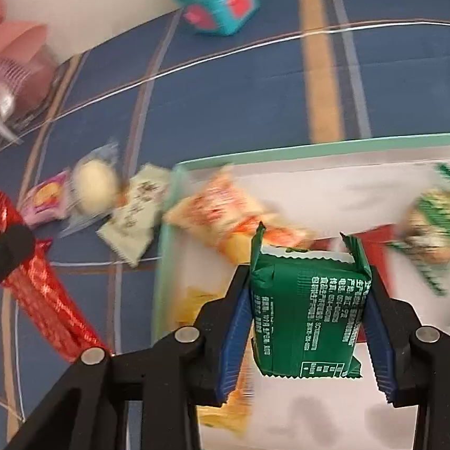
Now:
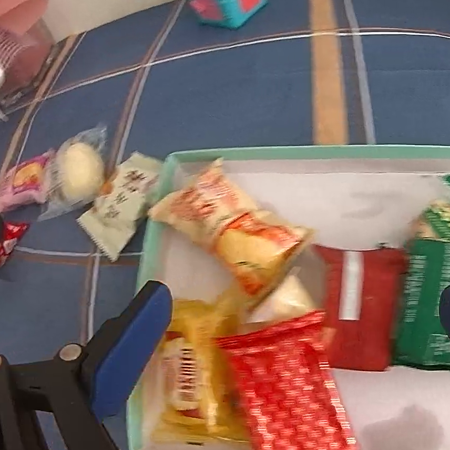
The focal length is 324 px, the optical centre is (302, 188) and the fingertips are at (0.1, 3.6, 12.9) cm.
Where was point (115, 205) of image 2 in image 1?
[132, 215]
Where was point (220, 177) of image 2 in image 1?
[227, 183]
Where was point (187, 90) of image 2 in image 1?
[190, 100]
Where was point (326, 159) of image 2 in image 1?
[324, 156]
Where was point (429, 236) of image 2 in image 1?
[422, 224]
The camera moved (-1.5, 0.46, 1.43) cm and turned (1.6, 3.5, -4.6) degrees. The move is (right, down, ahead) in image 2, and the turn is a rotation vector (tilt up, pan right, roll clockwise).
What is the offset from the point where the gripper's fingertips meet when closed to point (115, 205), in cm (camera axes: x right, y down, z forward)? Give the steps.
Match in image 1: (132, 215)
Lens distortion: too large to triangulate
Estimated depth: about 23.4 cm
Right of the camera: about -15.4 cm
Down from the camera: about 1.4 cm
From the fingertips = (right, down, depth) - fingertips = (-15.4, 1.4, 23.4) - (0.1, 3.6, 12.9) = (-15.5, -2.2, 10.5) cm
If I closed now, would that point be between the fingertips? no
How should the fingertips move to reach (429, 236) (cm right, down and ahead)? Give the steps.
Match in image 1: (422, 224)
Lens distortion: small
With the camera's turn undone = (422, 224) rotated by (-1.6, -3.5, 4.6) degrees = (397, 241)
Shift in x = 397 - 429 = -32 px
Pixels from centre = 397 - 302 = 95 px
Depth = (focal length * move right - pixels from centre * move ahead) / shift = (324 * (-1.5) - 95 * 1.43) / (-32) = (-486 - 135.85) / (-32) = -621.85 / (-32) = 19.4 cm
Right of the camera: about 8.1 cm
Down from the camera: about 3.0 cm
From the fingertips = (right, down, depth) - fingertips = (8.1, 3.0, 19.4) - (0.1, 3.6, 12.9) = (8.0, -0.6, 6.5) cm
If I closed now, would that point be between the fingertips? no
